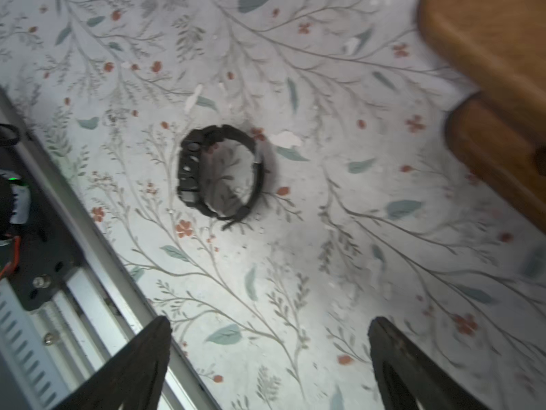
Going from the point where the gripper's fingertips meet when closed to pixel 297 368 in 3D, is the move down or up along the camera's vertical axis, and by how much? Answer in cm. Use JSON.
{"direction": "down", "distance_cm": 7.3}

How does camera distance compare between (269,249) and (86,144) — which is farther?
(86,144)

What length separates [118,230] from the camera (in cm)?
22.1

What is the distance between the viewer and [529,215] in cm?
16.7

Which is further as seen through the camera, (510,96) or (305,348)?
(305,348)

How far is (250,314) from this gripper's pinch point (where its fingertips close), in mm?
108

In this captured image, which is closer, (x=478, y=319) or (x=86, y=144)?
(x=478, y=319)

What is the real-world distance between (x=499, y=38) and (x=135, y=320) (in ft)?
1.01

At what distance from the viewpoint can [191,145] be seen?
16.4 cm

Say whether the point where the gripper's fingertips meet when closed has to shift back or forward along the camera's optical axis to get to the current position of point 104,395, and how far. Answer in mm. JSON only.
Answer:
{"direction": "back", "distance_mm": 37}

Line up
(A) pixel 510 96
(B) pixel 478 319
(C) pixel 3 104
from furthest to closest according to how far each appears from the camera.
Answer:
(C) pixel 3 104 > (B) pixel 478 319 > (A) pixel 510 96

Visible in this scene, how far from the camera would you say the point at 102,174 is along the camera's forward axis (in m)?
0.23

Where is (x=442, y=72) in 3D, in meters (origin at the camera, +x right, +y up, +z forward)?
(0.142, 0.104, 0.191)

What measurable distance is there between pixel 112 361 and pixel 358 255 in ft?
0.55

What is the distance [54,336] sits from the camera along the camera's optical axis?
0.711ft

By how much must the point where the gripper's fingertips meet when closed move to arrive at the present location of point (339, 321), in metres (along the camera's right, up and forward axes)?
(0.053, -0.037, 0.089)

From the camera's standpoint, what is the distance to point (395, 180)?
189 millimetres

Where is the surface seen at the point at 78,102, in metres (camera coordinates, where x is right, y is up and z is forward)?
(-0.210, 0.103, 0.242)

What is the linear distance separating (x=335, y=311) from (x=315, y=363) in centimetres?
4.2

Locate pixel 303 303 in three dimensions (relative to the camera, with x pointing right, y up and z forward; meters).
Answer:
(0.025, -0.075, 0.190)

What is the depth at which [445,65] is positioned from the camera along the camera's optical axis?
7.52 inches

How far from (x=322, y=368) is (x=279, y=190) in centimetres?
13.8

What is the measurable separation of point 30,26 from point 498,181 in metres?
0.49

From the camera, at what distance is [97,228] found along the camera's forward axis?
0.23 meters

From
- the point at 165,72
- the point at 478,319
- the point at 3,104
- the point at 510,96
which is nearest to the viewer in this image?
the point at 510,96

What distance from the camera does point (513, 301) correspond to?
0.17 m

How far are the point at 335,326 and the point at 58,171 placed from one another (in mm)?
308
